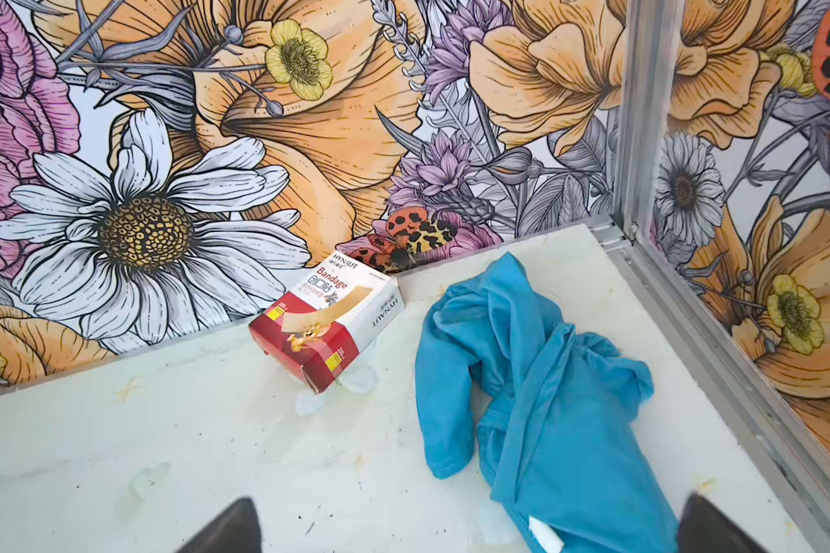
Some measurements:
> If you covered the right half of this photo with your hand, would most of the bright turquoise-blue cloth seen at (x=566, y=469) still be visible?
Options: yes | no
no
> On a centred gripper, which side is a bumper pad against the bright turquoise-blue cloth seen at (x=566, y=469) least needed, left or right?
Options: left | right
left
